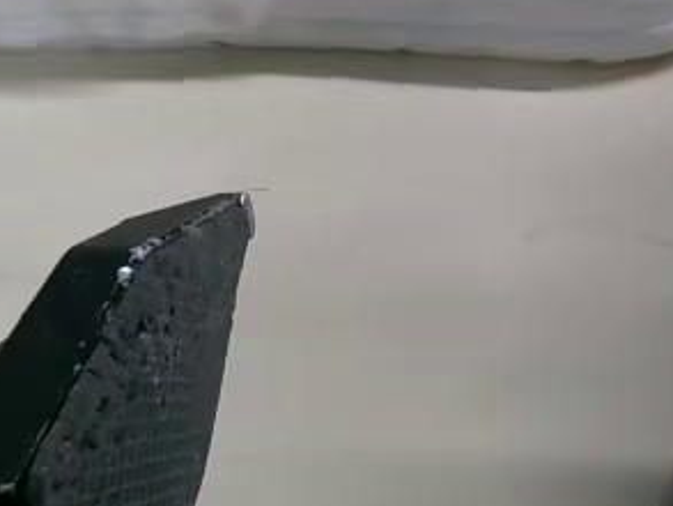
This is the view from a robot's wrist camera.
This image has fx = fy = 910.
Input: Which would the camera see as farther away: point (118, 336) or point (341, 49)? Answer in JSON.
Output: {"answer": "point (341, 49)"}
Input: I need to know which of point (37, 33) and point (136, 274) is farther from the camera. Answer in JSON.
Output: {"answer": "point (37, 33)"}
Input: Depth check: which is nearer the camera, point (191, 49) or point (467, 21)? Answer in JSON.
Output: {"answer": "point (467, 21)"}
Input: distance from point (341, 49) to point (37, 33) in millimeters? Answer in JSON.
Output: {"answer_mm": 75}
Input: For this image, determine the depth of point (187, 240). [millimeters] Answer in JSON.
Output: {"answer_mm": 87}
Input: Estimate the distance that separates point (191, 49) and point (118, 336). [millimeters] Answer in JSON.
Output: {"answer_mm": 170}
